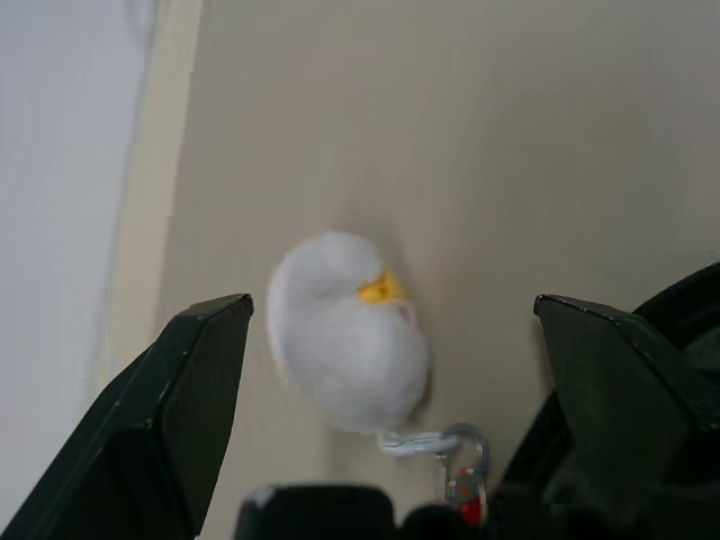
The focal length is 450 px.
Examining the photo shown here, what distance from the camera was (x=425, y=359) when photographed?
13.4cm

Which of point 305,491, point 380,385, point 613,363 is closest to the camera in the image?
point 305,491

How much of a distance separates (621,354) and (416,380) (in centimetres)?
6.4

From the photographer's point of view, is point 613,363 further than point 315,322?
No

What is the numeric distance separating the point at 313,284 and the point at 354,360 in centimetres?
2.7

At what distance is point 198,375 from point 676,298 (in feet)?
0.316

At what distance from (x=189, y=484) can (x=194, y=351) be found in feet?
0.065

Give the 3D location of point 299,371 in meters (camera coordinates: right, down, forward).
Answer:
(-0.018, 0.030, 0.133)

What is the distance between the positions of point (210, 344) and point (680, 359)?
7.5 centimetres

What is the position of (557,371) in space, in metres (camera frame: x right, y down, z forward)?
(0.042, 0.021, 0.094)

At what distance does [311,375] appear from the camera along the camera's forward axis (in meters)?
0.131

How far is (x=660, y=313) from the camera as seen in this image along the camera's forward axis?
0.095m

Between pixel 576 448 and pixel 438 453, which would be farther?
pixel 438 453

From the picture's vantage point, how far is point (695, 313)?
0.090 m

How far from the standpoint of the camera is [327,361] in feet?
0.427

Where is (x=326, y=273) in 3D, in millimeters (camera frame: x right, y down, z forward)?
(-10, 1, 138)

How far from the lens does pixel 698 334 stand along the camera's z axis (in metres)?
0.089

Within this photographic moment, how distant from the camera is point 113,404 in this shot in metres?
0.062

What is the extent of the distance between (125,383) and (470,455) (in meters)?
0.092

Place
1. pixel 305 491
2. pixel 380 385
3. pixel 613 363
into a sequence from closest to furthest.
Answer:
pixel 305 491 < pixel 613 363 < pixel 380 385

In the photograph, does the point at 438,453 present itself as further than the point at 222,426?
Yes

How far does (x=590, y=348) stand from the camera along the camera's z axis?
0.268ft

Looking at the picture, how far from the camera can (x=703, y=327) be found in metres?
0.089
